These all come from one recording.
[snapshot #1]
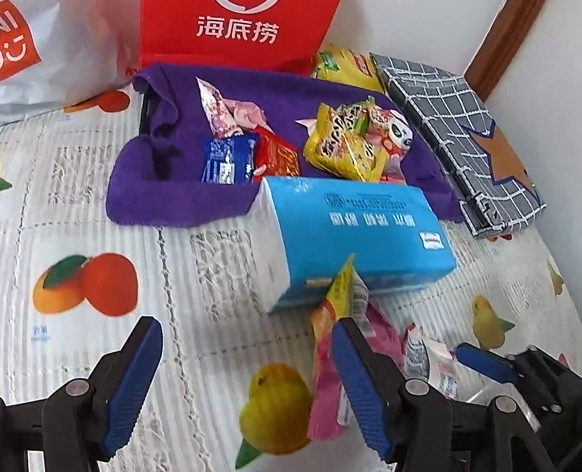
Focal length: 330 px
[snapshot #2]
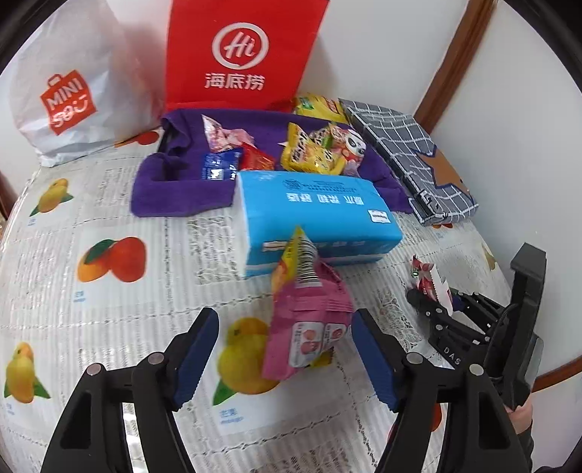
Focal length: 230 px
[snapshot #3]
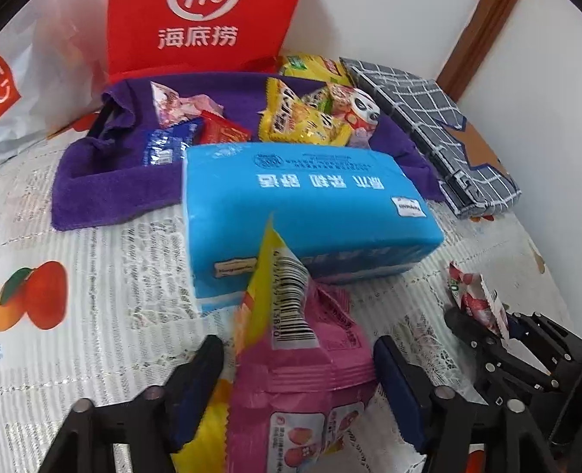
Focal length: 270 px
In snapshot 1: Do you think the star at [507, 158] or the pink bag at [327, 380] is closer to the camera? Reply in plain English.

The pink bag is closest.

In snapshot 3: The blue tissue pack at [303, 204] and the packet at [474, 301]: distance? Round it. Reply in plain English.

6 inches

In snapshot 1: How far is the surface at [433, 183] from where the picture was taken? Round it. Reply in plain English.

Roughly 14 inches.

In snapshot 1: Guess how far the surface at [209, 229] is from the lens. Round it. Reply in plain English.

About 10 inches.

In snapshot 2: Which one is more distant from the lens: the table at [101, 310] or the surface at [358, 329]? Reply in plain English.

The farther one is the table at [101, 310].

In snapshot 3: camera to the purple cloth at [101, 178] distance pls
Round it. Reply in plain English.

That's 6 inches.

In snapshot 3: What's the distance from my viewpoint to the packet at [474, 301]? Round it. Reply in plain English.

6 inches from the camera.

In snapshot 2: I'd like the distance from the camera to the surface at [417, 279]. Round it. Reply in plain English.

Somewhere near 10 inches.

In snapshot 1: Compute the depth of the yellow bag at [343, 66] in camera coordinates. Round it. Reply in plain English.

The camera is 17 inches from the yellow bag at [343, 66].

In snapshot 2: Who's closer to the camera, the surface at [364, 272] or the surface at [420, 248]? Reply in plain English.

The surface at [364, 272] is closer.

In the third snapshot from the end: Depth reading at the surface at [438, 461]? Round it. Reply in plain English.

The surface at [438, 461] sits about 2 inches away.

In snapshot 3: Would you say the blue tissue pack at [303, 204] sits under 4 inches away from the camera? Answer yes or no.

no

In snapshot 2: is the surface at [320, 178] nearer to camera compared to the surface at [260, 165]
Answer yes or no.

yes

